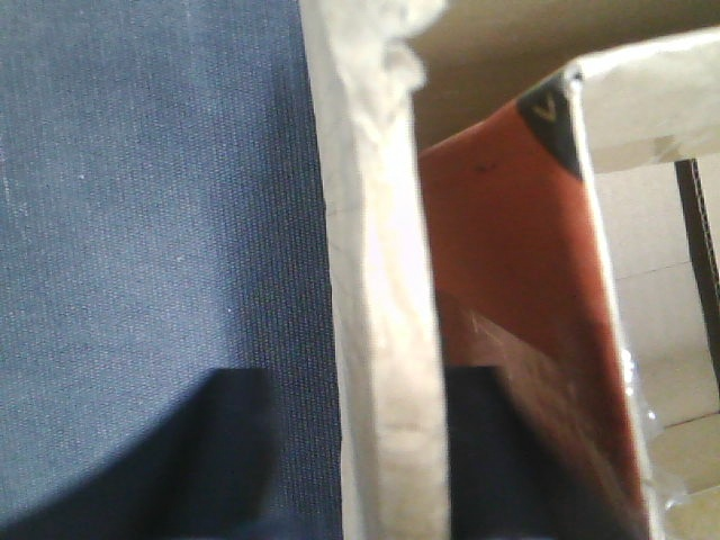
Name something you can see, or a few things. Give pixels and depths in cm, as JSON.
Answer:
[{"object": "orange panel", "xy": [506, 282], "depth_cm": 12.7}]

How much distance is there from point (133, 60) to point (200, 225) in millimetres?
75

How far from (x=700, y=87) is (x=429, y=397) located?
0.267ft

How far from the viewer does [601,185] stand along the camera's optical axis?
0.793ft

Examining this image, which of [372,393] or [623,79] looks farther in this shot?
[623,79]

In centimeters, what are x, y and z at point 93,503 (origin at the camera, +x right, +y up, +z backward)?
(-3.1, -3.2, -7.0)

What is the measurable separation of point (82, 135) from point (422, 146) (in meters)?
0.146

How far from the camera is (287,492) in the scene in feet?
0.777

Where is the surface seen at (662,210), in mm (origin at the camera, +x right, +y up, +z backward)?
(138, 15, -246)

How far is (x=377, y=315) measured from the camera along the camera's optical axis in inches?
2.53

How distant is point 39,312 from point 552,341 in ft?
0.712

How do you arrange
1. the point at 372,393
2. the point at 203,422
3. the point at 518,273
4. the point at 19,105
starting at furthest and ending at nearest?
the point at 19,105
the point at 518,273
the point at 203,422
the point at 372,393

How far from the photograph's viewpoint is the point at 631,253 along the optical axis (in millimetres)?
247

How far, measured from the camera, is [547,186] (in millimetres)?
100

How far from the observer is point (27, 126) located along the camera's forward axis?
9.37 inches

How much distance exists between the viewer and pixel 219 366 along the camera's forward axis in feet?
0.773

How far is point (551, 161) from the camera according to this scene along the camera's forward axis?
3.87 inches

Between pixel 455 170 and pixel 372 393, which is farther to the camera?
pixel 455 170
